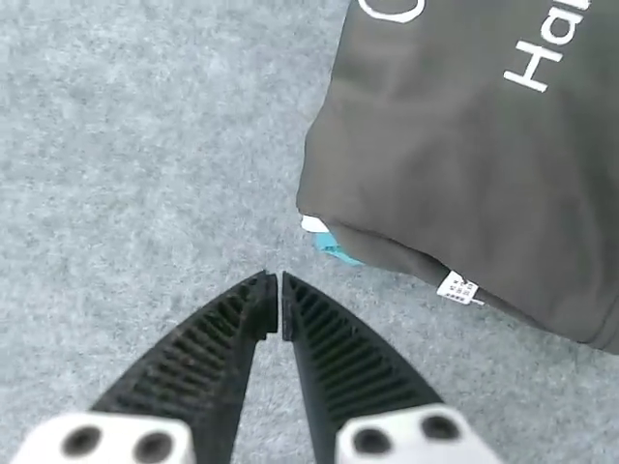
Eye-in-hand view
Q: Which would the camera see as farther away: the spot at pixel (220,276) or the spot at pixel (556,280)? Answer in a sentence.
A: The spot at pixel (220,276) is the more distant one.
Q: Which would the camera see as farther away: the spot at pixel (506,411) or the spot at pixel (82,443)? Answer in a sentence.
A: The spot at pixel (506,411) is the more distant one.
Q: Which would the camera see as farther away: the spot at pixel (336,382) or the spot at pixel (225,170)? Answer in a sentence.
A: The spot at pixel (225,170) is the more distant one.
